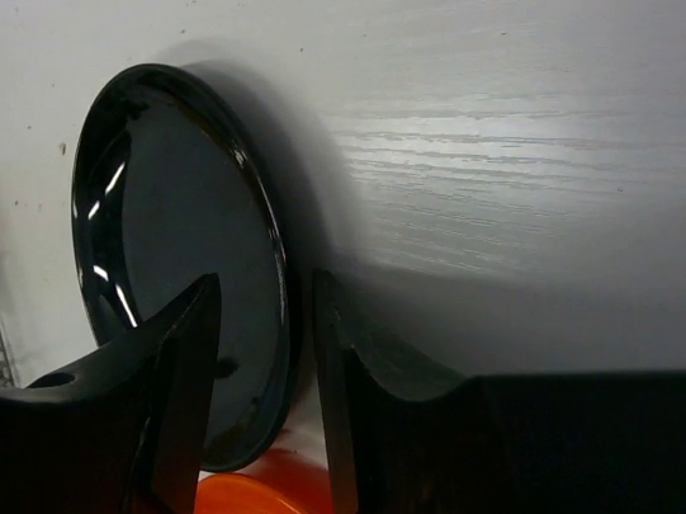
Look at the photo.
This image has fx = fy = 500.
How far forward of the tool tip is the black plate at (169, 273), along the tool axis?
roughly 2.9 cm
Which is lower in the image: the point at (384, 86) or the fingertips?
the fingertips
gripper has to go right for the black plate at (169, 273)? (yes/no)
no
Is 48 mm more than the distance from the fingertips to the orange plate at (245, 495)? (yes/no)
no
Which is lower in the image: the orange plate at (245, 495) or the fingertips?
the orange plate at (245, 495)
